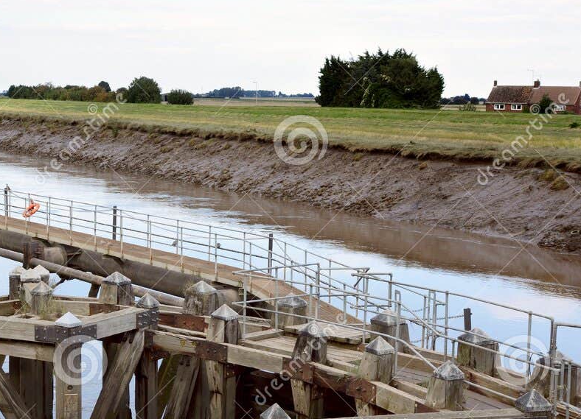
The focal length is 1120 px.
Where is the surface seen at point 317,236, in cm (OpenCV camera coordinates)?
(103, 106, 4361)

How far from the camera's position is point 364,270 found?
56.8 ft

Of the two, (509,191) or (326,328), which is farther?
(509,191)

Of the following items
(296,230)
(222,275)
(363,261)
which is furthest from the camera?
(296,230)

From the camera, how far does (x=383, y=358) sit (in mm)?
12013

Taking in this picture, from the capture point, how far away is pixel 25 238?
27.1m

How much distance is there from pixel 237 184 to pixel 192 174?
21.6 ft

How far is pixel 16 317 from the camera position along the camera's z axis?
44.3ft

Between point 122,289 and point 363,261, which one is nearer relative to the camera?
point 122,289

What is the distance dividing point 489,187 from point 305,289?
2908cm

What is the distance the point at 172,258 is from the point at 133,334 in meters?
9.72

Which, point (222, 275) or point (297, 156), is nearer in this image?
point (222, 275)

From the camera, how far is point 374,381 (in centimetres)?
1202

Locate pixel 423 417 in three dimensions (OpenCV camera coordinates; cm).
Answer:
(119, 186, 1008)

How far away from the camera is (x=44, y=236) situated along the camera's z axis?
2703 centimetres

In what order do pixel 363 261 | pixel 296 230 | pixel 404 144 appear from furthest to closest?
pixel 404 144
pixel 296 230
pixel 363 261

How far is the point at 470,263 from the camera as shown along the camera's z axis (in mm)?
39091

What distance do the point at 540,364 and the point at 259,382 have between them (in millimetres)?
4698

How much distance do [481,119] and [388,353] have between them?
67286mm

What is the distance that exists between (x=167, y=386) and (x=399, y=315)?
16.6 feet

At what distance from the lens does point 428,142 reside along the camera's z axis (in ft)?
192

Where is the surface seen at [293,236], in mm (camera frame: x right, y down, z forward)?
(119, 1047, 43028)

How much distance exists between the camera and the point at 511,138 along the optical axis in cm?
5996
